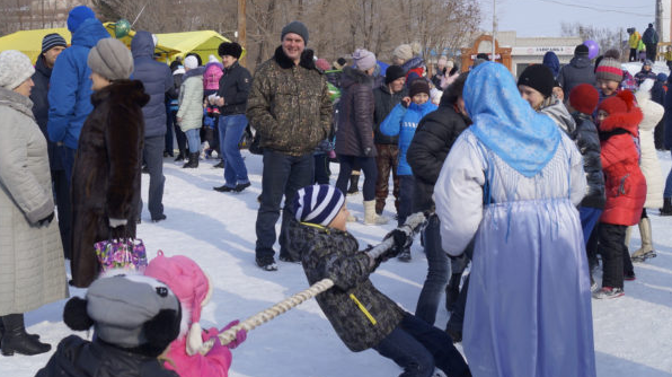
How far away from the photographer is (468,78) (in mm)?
3748

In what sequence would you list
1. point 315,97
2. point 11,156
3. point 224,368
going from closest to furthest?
point 224,368
point 11,156
point 315,97

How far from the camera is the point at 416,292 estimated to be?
21.1 feet

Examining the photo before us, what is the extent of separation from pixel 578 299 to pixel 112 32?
42.0ft

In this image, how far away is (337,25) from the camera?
29.9 metres

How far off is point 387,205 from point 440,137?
517cm

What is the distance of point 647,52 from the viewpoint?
99.0 ft

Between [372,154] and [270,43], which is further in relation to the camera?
[270,43]

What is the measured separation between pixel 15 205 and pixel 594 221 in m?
3.88

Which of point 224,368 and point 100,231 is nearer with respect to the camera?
point 224,368

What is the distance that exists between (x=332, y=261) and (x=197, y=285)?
1.07 metres

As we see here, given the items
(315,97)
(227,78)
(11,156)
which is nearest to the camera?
(11,156)

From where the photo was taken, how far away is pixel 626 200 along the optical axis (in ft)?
19.7

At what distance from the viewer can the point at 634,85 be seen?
18.8 meters

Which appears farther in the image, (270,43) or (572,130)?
(270,43)

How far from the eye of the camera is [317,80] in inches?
276

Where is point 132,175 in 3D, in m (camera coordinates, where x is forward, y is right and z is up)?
(4.72, -1.22, 0.08)

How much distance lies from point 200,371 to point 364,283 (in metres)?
1.35

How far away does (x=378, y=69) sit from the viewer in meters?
11.3

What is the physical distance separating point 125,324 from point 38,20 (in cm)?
5528

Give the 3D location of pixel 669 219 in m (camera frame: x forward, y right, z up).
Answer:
(9.52, 4.04, -0.37)

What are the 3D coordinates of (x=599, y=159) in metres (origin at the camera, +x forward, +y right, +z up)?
(5.55, 1.87, 0.21)

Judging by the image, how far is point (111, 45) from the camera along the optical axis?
15.8 feet
